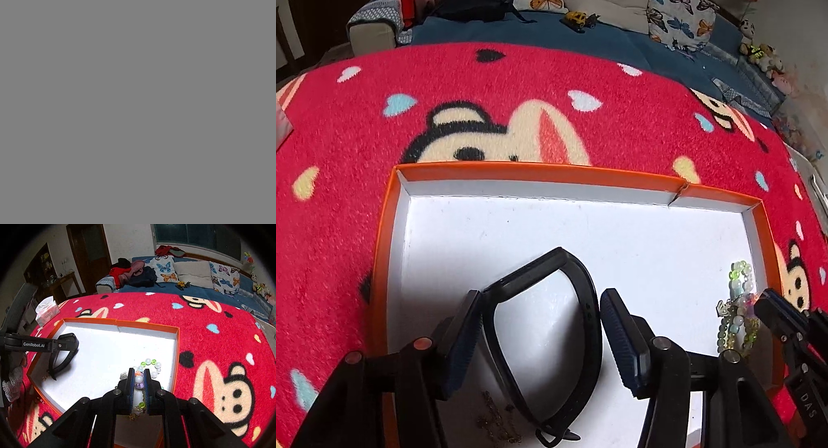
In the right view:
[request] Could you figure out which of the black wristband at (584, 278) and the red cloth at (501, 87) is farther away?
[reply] The red cloth
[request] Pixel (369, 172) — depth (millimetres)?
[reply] 140 mm
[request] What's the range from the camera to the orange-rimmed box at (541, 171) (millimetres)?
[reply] 134 mm
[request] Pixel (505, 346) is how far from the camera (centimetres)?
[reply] 11.9 cm
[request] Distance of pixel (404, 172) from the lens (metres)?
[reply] 0.115 m
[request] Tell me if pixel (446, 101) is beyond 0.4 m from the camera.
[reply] No
